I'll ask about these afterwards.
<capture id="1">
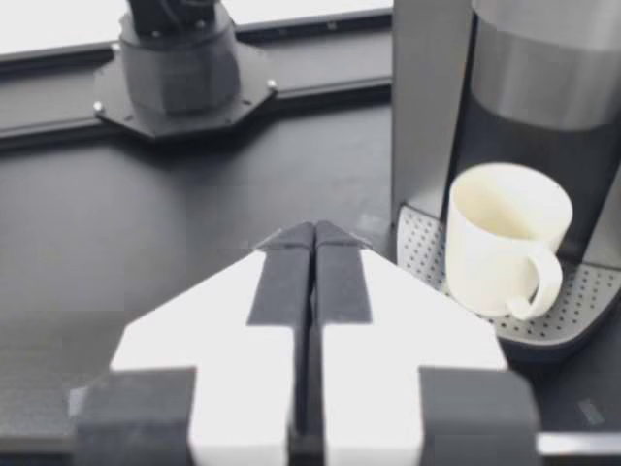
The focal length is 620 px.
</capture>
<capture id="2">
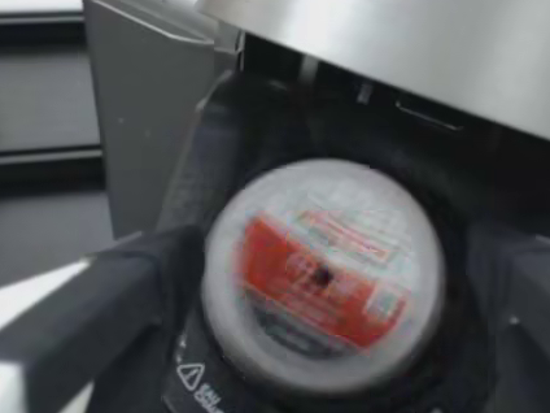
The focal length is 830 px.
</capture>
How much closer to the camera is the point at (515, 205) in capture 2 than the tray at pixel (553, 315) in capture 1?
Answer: 10.8 inches
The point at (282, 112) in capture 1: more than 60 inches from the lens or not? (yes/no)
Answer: no
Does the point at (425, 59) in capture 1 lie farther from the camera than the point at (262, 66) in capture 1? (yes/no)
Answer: no
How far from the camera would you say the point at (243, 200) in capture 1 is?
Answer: 23.7 inches
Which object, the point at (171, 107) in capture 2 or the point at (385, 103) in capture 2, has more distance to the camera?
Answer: the point at (171, 107) in capture 2
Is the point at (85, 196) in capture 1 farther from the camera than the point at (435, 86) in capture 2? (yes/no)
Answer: yes
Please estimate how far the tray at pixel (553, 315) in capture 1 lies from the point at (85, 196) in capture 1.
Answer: 17.4 inches
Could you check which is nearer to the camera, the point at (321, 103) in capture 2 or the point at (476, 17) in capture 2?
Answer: the point at (476, 17) in capture 2
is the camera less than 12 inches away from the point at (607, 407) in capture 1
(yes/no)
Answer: no
